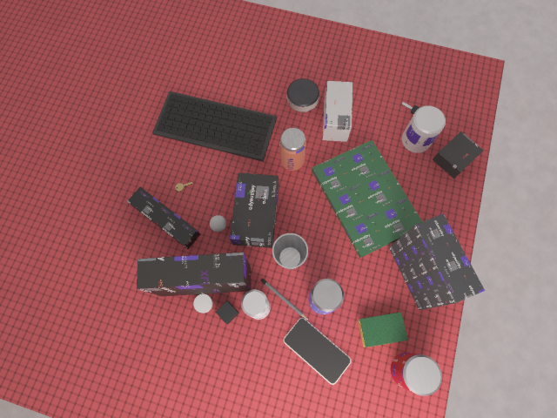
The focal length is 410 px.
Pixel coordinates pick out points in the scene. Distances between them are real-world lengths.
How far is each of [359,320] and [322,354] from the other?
112mm

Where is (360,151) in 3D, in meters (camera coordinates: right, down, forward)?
(0.206, -0.145, 1.015)

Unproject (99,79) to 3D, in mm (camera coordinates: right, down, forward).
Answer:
(-494, -357, 1121)

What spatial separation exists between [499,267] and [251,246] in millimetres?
1405

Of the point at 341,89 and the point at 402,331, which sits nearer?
the point at 402,331

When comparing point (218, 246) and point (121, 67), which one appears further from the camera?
point (121, 67)

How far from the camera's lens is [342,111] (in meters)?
0.985

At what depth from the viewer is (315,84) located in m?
1.063

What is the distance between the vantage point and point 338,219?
0.987 meters

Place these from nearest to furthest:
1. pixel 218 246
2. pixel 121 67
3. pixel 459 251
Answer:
pixel 459 251, pixel 218 246, pixel 121 67

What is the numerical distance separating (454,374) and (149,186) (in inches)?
58.68

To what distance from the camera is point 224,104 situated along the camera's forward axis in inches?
42.23

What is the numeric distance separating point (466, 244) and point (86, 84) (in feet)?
3.531

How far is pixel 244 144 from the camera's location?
1034mm

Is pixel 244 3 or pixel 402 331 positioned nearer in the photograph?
pixel 402 331

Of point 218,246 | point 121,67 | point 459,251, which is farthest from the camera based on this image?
point 121,67

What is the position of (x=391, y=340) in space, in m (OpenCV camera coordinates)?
(0.242, 0.281, 0.871)

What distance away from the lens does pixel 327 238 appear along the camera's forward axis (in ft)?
3.194

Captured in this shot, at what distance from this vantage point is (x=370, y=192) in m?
0.983

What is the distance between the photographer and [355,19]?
2.283m

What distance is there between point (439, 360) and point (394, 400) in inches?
5.21

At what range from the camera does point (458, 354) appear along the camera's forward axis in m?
1.746

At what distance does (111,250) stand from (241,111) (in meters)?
0.474
